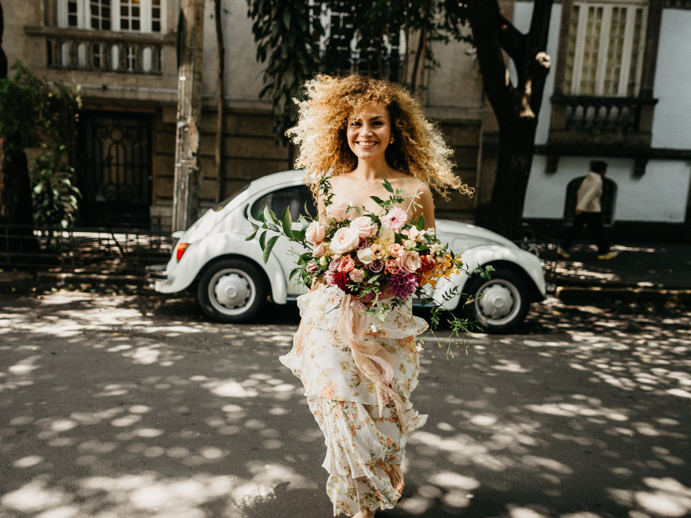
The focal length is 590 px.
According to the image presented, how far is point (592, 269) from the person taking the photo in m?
10.1

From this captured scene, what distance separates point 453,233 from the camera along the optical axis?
6.50 metres

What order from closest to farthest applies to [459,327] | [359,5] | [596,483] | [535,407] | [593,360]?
[459,327], [596,483], [535,407], [593,360], [359,5]

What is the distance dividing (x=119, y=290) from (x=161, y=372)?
3409 mm

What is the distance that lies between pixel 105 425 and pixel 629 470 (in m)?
3.18

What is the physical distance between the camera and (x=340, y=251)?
2.34 m

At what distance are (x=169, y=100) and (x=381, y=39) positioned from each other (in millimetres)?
5353

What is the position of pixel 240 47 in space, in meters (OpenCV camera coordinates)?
(-2.50, -5.03, 13.86)

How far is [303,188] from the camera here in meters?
6.38

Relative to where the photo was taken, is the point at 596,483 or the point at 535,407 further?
the point at 535,407

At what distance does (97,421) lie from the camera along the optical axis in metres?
3.74

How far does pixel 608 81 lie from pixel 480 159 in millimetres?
3982

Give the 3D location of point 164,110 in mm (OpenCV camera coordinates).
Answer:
(-4239, -3483, 13626)

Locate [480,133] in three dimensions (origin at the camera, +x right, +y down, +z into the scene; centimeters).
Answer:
(331, -309, 1452)

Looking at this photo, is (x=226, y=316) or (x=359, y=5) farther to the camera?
(x=359, y=5)

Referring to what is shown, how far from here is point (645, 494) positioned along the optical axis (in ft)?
10.4

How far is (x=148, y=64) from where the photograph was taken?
13.4m

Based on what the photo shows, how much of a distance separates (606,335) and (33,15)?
13528 mm

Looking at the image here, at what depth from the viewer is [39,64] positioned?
13.2 meters

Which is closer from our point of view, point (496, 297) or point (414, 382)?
point (414, 382)

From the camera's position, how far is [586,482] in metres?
3.28

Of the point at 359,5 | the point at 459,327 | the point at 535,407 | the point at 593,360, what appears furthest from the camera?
the point at 359,5

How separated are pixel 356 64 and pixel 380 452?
41.3 feet
